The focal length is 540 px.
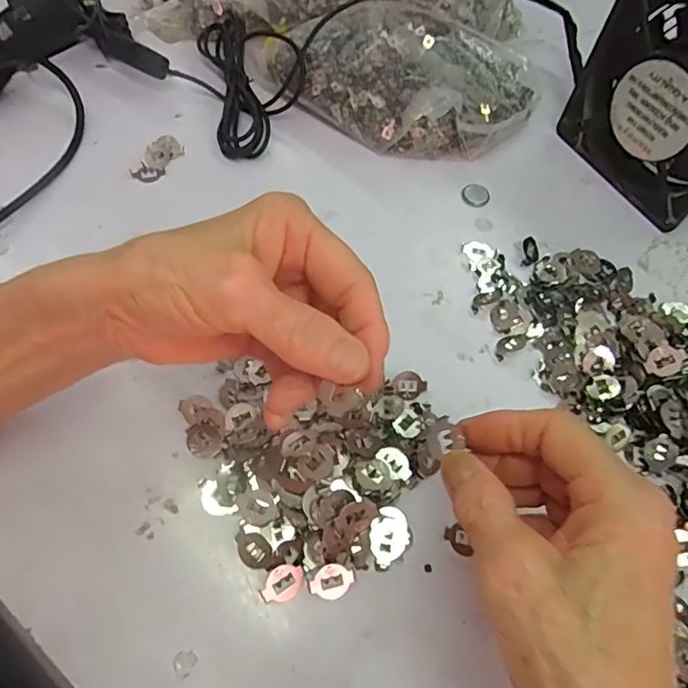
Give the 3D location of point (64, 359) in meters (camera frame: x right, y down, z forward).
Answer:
(-0.115, 0.006, 0.220)

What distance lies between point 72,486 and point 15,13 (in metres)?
0.37

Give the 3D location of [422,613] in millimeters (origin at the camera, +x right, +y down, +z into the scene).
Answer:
(36, 122, 244)

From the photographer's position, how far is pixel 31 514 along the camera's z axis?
25.3 centimetres

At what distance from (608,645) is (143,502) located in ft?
0.67

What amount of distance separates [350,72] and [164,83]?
0.15 metres

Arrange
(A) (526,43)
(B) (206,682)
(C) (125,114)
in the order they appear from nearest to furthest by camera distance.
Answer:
(B) (206,682) < (C) (125,114) < (A) (526,43)

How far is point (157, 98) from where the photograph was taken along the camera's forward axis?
413 millimetres

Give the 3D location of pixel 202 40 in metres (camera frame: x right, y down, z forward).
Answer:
(-0.114, -0.245, 0.433)

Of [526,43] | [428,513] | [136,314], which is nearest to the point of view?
[136,314]

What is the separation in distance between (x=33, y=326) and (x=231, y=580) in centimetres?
13.9

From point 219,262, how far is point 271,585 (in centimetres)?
15.0

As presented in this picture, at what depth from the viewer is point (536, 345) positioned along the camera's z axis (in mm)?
318

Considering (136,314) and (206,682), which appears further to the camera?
(206,682)

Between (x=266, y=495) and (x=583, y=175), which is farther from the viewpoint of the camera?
(x=583, y=175)

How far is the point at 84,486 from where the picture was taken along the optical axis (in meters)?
0.26

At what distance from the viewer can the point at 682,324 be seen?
1.050 ft

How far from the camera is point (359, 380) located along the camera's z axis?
199 mm

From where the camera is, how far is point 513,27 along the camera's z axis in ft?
1.52

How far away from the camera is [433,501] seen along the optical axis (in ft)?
0.88

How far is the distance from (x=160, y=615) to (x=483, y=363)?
209mm

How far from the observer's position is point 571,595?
163 millimetres

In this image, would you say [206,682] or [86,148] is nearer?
[206,682]
